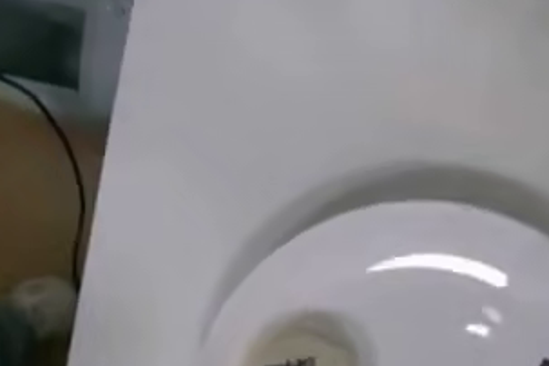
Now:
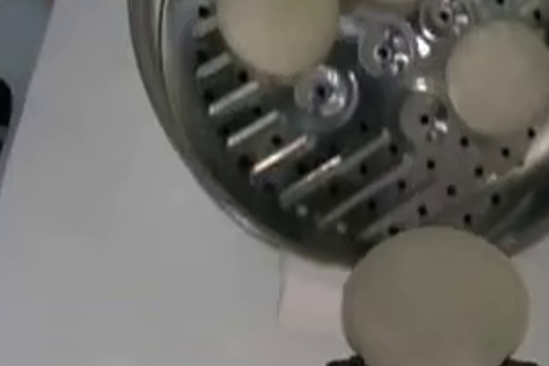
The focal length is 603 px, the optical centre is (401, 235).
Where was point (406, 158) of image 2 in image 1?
out of view
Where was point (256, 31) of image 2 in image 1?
out of view
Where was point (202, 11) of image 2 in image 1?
out of view
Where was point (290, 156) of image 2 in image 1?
out of view
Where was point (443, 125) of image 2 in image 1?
out of view
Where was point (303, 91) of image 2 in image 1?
out of view
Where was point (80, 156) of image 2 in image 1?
out of view
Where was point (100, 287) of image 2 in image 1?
[274, 15]
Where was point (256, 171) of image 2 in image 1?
out of view
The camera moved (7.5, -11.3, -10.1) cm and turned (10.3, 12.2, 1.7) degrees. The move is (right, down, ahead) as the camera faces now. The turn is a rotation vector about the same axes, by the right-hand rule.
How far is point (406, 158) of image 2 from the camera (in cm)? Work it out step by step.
Match in image 1: out of view, so can't triangulate
Depth ≈ 40.9 cm
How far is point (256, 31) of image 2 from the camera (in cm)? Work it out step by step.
Match in image 1: out of view, so can't triangulate
Depth ≈ 35.1 cm
